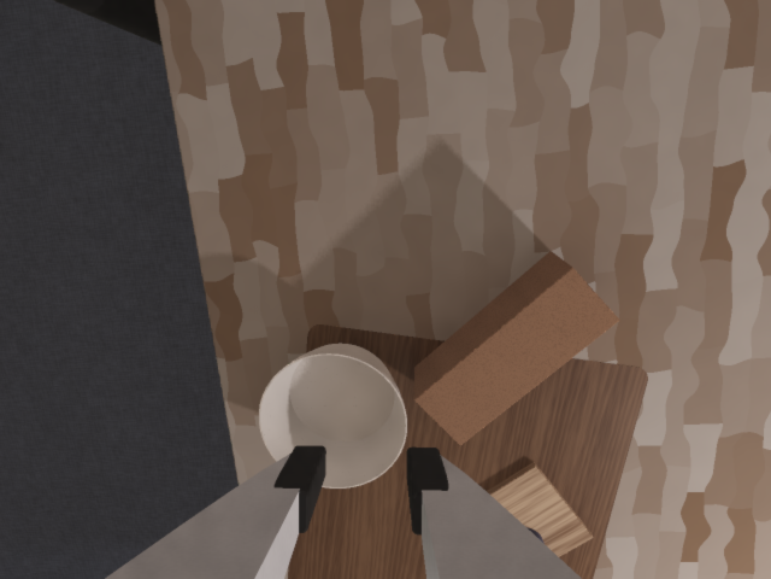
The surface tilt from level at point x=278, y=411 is 76 degrees.
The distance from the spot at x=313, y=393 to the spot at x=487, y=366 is 19.7 centimetres.
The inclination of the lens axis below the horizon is 75 degrees.
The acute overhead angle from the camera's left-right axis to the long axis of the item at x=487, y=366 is 44 degrees.
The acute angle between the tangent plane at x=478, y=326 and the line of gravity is 0 degrees.
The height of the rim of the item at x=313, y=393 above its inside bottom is 6.0 centimetres.
